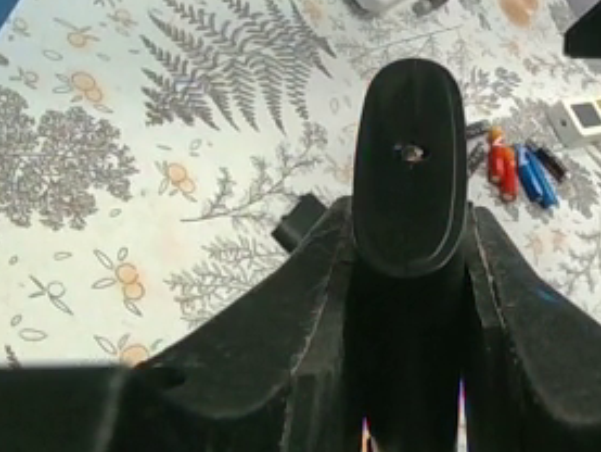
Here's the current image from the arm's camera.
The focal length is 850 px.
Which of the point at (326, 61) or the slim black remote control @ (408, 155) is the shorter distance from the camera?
slim black remote control @ (408, 155)
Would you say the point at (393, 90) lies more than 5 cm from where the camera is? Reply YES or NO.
YES
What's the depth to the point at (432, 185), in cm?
10.2
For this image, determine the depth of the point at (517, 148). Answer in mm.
593
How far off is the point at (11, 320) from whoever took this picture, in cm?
33.8
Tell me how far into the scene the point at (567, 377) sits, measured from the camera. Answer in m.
0.073
